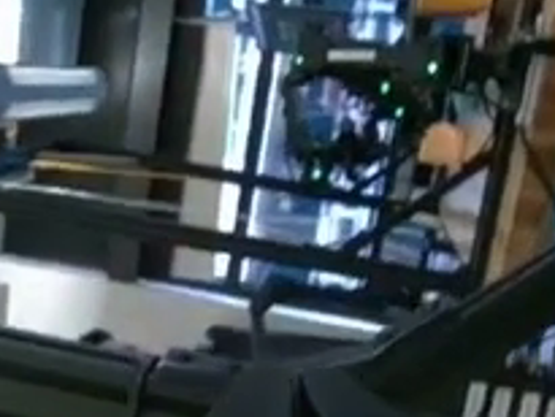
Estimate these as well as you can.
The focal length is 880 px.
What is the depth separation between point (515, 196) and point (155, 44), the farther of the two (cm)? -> About 262 cm
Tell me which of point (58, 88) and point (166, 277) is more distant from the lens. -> Point (166, 277)
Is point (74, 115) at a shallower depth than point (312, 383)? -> No
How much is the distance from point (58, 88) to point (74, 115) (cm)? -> About 37 cm
